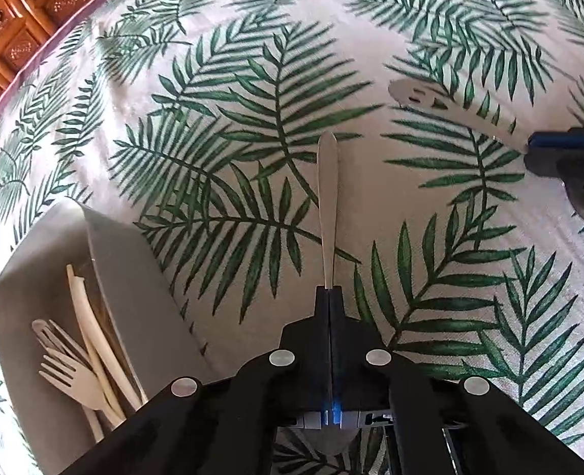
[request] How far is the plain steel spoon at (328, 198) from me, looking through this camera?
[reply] 0.147 m
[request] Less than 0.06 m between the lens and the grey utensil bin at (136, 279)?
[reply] no
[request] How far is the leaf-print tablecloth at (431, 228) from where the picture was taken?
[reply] 0.132 m
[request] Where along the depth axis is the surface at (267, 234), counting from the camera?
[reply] 0.149 m
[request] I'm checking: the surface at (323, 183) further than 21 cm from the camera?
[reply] no
